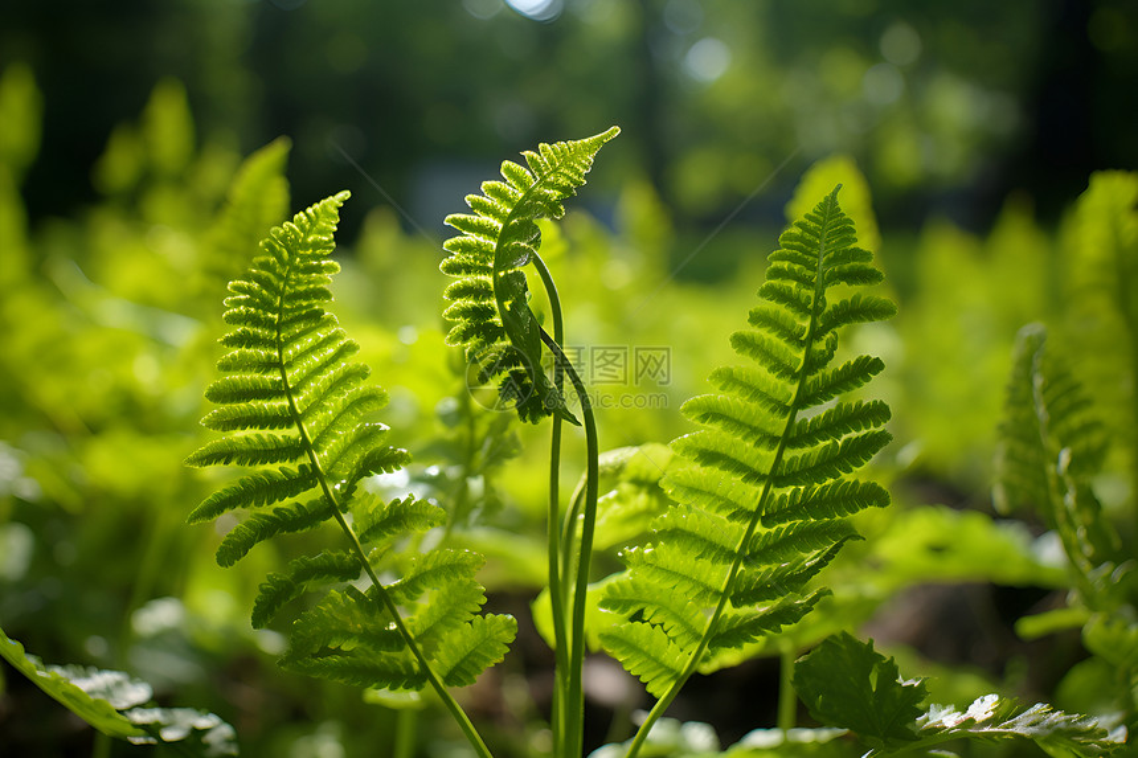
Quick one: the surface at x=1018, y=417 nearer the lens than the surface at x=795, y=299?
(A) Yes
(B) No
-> B
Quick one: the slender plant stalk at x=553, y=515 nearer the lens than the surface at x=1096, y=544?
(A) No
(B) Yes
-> B
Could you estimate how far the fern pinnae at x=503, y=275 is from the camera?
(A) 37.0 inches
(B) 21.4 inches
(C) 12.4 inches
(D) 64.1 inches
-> C
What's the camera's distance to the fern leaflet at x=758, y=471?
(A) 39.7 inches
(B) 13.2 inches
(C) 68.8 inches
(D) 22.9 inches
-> B
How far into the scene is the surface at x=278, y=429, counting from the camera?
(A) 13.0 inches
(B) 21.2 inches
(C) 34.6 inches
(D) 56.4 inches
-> A
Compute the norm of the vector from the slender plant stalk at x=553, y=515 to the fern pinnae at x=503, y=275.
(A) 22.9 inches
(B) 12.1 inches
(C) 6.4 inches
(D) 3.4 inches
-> D
